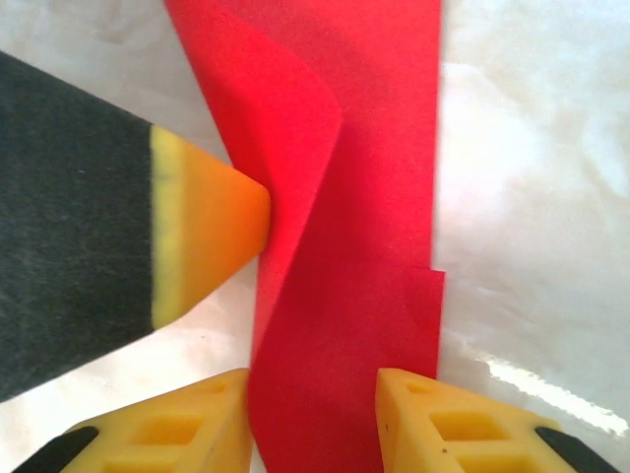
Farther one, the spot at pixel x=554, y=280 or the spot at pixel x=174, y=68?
The spot at pixel x=174, y=68.
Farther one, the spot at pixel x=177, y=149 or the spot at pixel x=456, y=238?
The spot at pixel x=456, y=238.
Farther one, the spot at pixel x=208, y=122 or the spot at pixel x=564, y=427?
The spot at pixel x=208, y=122.
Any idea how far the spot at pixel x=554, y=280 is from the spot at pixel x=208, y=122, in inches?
4.0in.
